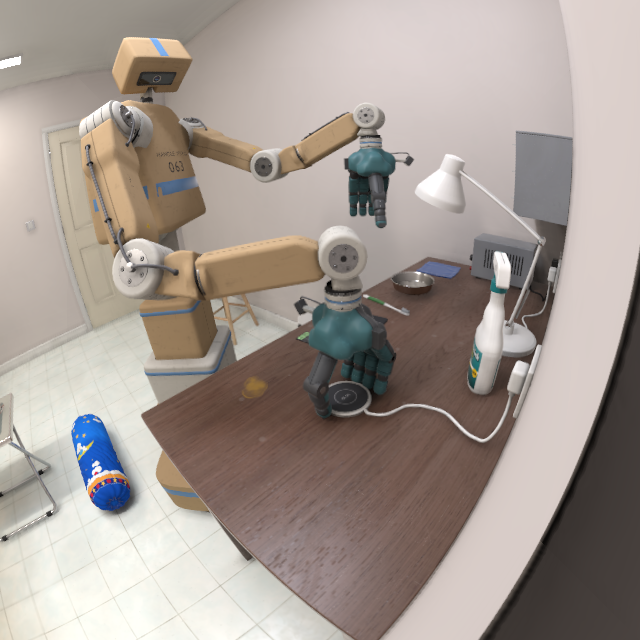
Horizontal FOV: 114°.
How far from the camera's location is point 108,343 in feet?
8.000

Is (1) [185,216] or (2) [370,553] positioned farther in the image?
(1) [185,216]

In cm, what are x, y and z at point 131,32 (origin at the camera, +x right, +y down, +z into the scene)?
(-143.5, -218.9, 144.5)

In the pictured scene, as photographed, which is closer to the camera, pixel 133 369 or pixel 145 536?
pixel 145 536

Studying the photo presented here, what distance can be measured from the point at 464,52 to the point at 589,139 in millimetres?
1426

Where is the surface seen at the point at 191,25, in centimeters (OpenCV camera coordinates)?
(-101.3, -232.2, 163.8)

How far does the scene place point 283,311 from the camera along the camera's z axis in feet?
7.913

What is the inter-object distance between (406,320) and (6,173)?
3.301 meters

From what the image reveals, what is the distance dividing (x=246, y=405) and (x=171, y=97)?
3242 millimetres

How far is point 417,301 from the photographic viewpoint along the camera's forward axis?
98.9 centimetres

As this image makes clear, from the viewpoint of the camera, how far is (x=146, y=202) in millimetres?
521

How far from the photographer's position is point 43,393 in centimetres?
179.1

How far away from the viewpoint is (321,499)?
42.0cm

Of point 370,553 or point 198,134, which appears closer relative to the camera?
point 370,553

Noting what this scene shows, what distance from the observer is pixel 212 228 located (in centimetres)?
269.7

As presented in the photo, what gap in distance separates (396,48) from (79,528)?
2573 mm

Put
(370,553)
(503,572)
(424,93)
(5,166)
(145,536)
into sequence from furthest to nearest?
1. (5,166)
2. (424,93)
3. (145,536)
4. (370,553)
5. (503,572)

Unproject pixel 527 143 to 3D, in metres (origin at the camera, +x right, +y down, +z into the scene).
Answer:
(0.546, -0.464, 0.636)

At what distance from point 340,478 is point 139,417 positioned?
1634 mm

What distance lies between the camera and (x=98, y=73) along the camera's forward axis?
1.890 meters

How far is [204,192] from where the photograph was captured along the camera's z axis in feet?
8.448

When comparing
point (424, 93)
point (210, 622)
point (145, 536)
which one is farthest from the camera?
point (424, 93)

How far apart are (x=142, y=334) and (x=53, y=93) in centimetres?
248.3
